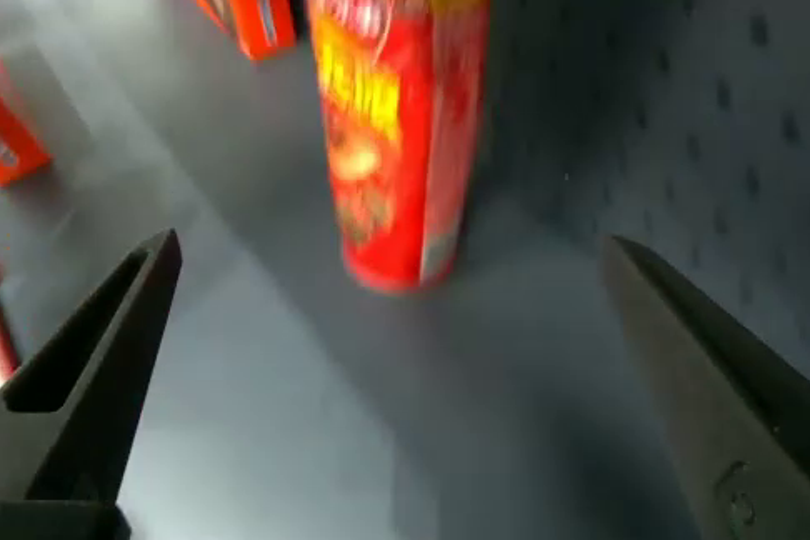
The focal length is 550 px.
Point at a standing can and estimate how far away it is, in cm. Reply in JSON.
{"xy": [397, 117], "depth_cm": 21.9}
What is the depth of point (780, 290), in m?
0.226
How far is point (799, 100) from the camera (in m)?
0.180
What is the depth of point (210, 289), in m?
0.326
